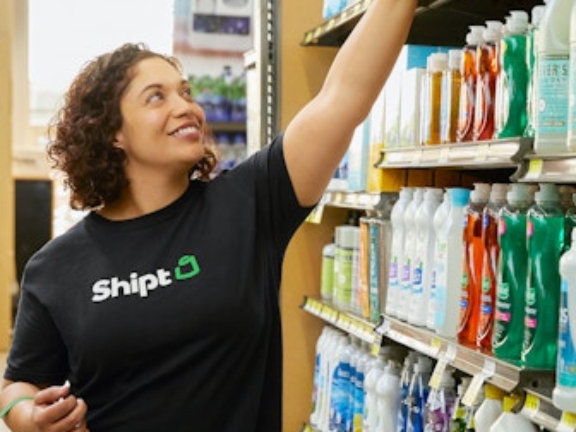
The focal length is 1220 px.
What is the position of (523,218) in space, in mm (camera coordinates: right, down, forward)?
(469, 5, 2412)

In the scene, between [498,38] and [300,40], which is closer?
[498,38]

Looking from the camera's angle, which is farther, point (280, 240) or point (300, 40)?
point (300, 40)

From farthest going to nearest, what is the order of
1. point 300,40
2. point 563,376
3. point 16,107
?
point 16,107 → point 300,40 → point 563,376

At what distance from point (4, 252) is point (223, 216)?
36.2 ft

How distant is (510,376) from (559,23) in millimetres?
680

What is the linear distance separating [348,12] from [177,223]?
1243mm

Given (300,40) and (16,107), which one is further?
(16,107)

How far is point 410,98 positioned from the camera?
10.8ft

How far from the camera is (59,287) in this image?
272 cm

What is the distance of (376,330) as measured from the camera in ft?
11.2

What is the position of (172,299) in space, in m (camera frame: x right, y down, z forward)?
(-0.25, 0.18, 2.62)

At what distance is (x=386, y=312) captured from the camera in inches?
135

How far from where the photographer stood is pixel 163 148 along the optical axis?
2742 millimetres

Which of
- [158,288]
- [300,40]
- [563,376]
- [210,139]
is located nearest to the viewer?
[563,376]

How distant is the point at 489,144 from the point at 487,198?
30cm

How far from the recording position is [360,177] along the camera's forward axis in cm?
385

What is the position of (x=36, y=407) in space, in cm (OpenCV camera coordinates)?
(-52, 40, 254)

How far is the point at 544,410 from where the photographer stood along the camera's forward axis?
2.20m

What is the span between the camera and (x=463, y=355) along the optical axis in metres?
2.65

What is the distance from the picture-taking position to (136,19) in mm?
17076

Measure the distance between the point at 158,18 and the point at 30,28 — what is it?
2.32m

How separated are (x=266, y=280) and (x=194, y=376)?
27cm
